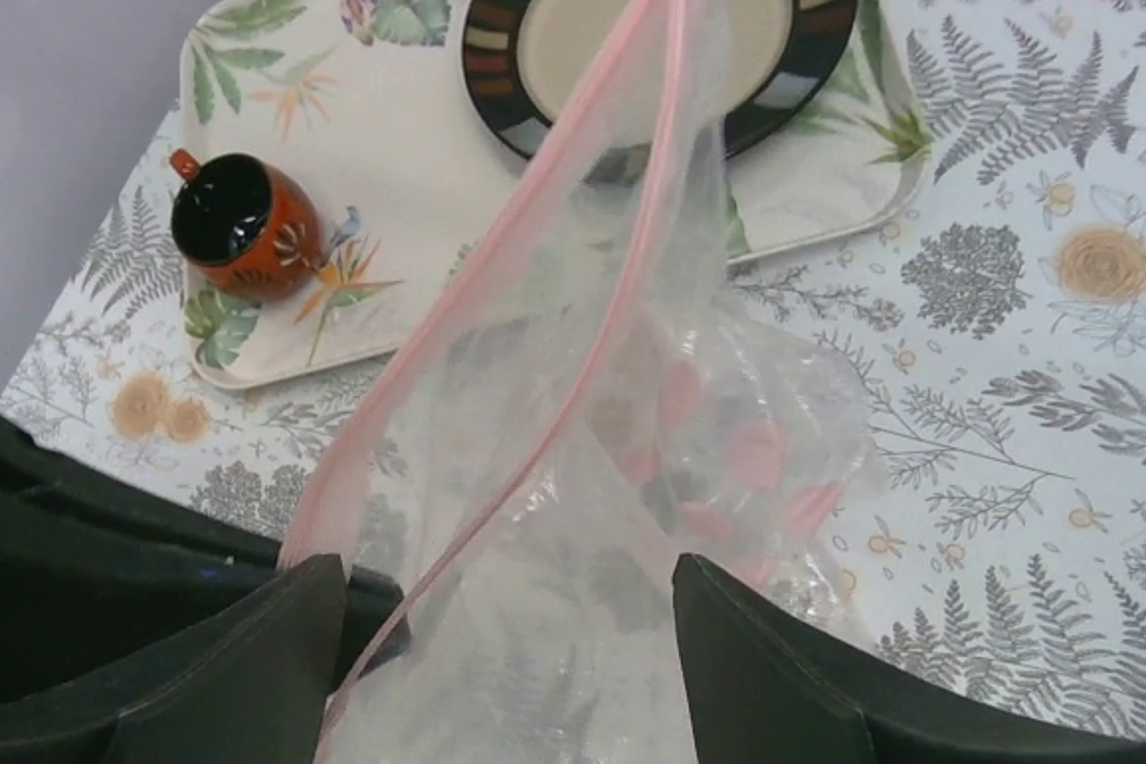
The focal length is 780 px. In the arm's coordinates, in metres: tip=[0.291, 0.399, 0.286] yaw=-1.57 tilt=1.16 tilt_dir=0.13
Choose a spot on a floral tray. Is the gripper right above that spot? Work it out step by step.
Floral tray: pixel (276, 349)
Spot straight below the gripper: (665, 644)
Offset right in the picture ≈ -0.234 m
Offset up in the picture ≈ 0.186 m
Picture right, in the arm's axes = (cos(yaw), sin(yaw)) = (cos(-1.57), sin(-1.57)) = (0.001, -1.000)
Picture up, in the arm's axes = (-sin(yaw), cos(yaw)) = (1.000, 0.001)
Move = offset right × picture right + offset up × picture up = -0.234 × (0.001, -1.000) + 0.186 × (1.000, 0.001) = (0.186, 0.234) m
New position = tip + move = (0.291, 0.399) + (0.186, 0.234) = (0.477, 0.633) m
Length of the move = √(0.186² + 0.234²) = 0.299 m
Lined up (within 0.02 m)? 0.299 ≥ 0.02, so no
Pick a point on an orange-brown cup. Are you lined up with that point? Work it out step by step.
Orange-brown cup: pixel (244, 216)
Spot straight below the gripper: (665, 644)
Offset right in the picture ≈ -0.240 m
Offset up in the picture ≈ 0.261 m
Picture right, in the arm's axes = (cos(yaw), sin(yaw)) = (cos(-1.57), sin(-1.57)) = (0.001, -1.000)
Picture up, in the arm's axes = (-sin(yaw), cos(yaw)) = (1.000, 0.001)
Move = offset right × picture right + offset up × picture up = -0.240 × (0.001, -1.000) + 0.261 × (1.000, 0.001) = (0.261, 0.240) m
New position = tip + move = (0.291, 0.399) + (0.261, 0.240) = (0.552, 0.639) m
Length of the move = √(0.261² + 0.240²) = 0.355 m
Lined up (within 0.02 m)? 0.355 ≥ 0.02, so no
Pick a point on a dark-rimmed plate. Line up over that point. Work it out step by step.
Dark-rimmed plate: pixel (563, 46)
Spot straight below the gripper: (665, 644)
Offset right in the picture ≈ -0.038 m
Offset up in the picture ≈ 0.353 m
Picture right, in the arm's axes = (cos(yaw), sin(yaw)) = (cos(-1.57), sin(-1.57)) = (0.001, -1.000)
Picture up, in the arm's axes = (-sin(yaw), cos(yaw)) = (1.000, 0.001)
Move = offset right × picture right + offset up × picture up = -0.038 × (0.001, -1.000) + 0.353 × (1.000, 0.001) = (0.353, 0.038) m
New position = tip + move = (0.291, 0.399) + (0.353, 0.038) = (0.644, 0.437) m
Length of the move = √(0.353² + 0.038²) = 0.355 m
Lined up before the move (within 0.02 m)? 0.355 ≥ 0.02, so no
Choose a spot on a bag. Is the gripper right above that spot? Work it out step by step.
Bag: pixel (632, 446)
Spot straight below the gripper: (665, 644)
Offset right in the picture ≈ -0.011 m
Offset up in the picture ≈ 0.103 m
Picture right, in the arm's axes = (cos(yaw), sin(yaw)) = (cos(-1.57), sin(-1.57)) = (0.001, -1.000)
Picture up, in the arm's axes = (-sin(yaw), cos(yaw)) = (1.000, 0.001)
Move = offset right × picture right + offset up × picture up = -0.011 × (0.001, -1.000) + 0.103 × (1.000, 0.001) = (0.103, 0.011) m
New position = tip + move = (0.291, 0.399) + (0.103, 0.011) = (0.394, 0.410) m
Length of the move = √(0.103² + 0.011²) = 0.104 m
Lined up (within 0.02 m)? 0.104 ≥ 0.02, so no
